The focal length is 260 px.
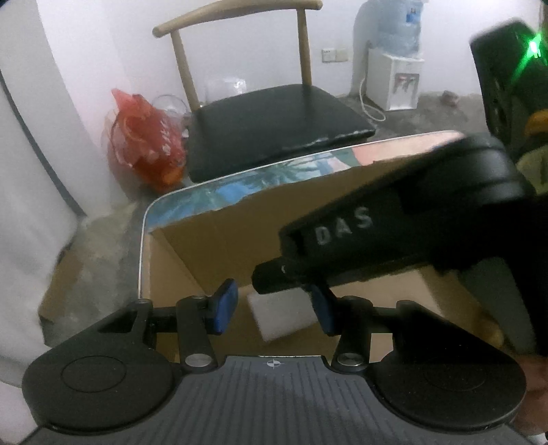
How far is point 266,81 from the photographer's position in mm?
1295

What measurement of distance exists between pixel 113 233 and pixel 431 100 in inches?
80.17

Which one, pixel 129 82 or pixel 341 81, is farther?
pixel 341 81

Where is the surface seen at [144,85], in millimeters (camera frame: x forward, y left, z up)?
(1097, 710, 762)

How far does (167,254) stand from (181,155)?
36.35 inches

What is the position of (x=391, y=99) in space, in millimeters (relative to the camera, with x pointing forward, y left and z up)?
(1244, -664, 732)

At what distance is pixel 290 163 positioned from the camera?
0.353 metres

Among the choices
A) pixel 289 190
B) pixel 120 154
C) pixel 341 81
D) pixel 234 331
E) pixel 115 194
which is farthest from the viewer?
pixel 341 81

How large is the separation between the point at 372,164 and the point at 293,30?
1.338m

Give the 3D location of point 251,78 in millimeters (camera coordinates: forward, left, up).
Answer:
(1261, 136, 828)

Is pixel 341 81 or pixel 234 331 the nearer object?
pixel 234 331

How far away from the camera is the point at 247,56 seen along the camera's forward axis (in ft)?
3.769

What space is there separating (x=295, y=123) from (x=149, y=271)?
0.458m

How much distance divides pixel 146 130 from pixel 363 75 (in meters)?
1.284

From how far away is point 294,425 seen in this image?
1.57 inches

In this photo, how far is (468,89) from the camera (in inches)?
55.38

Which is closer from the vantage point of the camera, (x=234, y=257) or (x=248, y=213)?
(x=248, y=213)

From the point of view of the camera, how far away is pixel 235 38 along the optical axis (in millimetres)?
1055

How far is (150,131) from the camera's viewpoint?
82.1 centimetres

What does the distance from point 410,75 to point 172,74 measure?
51.56 inches

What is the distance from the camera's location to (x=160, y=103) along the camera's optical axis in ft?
3.946

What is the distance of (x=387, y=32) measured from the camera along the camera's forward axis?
3.258ft

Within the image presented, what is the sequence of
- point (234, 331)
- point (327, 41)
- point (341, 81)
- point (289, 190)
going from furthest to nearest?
point (341, 81), point (327, 41), point (234, 331), point (289, 190)
